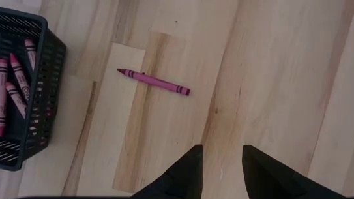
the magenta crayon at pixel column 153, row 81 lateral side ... left
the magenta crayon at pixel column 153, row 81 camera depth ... 10.0 inches
